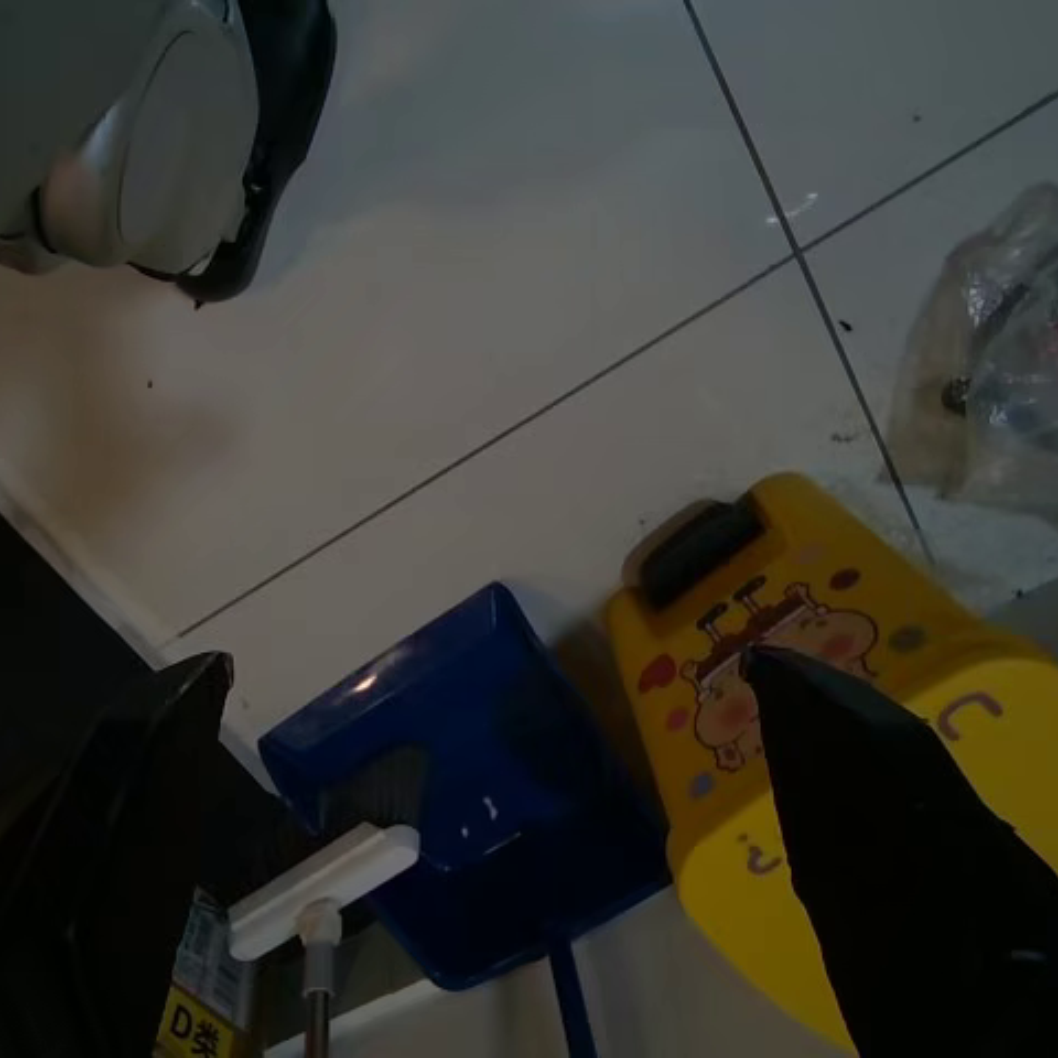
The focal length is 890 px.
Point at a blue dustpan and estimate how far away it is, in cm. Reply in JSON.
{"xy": [468, 794], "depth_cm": 79.9}
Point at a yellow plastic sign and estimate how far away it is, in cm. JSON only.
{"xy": [719, 803], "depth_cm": 47.5}
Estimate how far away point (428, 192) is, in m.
0.600
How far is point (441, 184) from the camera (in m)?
0.598
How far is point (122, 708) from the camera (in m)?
0.090
